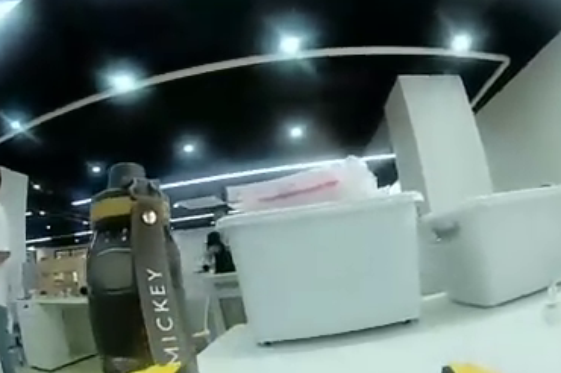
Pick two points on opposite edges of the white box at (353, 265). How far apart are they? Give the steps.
True size ≈ 37.2 cm
Endpoints: (240, 280), (418, 257)
Size in pixels = √((418 − 240)² + (280 − 257)²) = 179 px
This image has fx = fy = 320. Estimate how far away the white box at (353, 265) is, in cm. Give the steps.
Distance from the camera = focal length × true size / size in pixels = 320 × 37.2 / 179 = 66.5 cm
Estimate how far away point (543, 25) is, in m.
2.171
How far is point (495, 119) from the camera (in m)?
3.593
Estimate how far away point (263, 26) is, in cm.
244.9
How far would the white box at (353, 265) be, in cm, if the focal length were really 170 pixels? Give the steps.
Distance from the camera = focal length × true size / size in pixels = 170 × 37.2 / 179 = 35.3 cm
